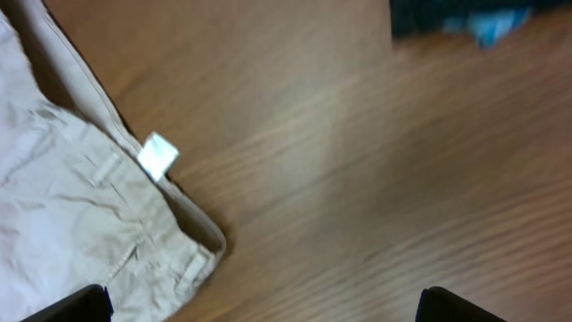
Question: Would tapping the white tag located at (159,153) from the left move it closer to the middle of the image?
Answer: Yes

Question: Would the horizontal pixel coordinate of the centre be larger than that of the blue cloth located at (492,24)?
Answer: No

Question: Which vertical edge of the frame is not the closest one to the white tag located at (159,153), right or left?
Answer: Right

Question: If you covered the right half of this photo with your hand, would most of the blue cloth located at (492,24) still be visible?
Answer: No

